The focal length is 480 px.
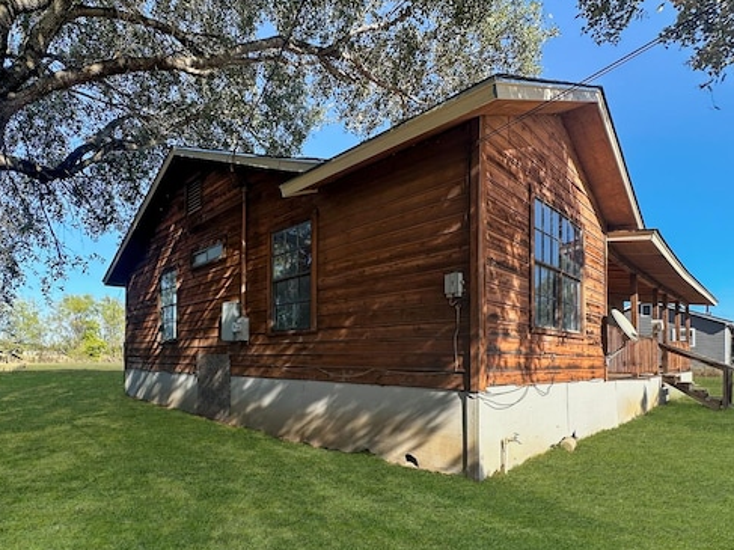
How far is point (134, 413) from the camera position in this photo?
31.0 ft

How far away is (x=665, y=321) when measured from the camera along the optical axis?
14703mm

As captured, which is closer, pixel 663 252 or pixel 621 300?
pixel 663 252

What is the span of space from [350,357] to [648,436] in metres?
5.13

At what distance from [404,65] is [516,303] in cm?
660

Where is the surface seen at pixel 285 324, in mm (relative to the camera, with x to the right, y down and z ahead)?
(-1330, 813, 7629)

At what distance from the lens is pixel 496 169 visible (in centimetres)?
591

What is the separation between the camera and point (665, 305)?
15.2 meters

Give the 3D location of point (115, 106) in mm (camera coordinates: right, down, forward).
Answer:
(-4386, -2923, 8172)

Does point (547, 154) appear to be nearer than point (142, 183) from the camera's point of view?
Yes

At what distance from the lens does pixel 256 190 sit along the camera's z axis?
8380 millimetres

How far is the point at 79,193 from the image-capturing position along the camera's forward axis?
8.80 meters

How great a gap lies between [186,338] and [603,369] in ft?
27.4

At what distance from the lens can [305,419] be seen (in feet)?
22.9

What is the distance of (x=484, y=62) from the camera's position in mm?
12096

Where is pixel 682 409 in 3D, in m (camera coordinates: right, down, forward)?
(7.06, 3.06, 11.30)

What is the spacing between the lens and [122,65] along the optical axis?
6.18m

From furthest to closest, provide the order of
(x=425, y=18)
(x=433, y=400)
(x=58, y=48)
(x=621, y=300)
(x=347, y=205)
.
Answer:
1. (x=621, y=300)
2. (x=425, y=18)
3. (x=58, y=48)
4. (x=347, y=205)
5. (x=433, y=400)

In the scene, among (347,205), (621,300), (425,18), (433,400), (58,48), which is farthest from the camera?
(621,300)

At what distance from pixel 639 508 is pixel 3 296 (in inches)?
406

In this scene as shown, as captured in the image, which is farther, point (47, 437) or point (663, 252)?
point (663, 252)

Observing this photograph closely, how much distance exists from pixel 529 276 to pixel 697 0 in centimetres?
359

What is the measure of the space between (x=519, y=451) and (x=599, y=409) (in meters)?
3.44
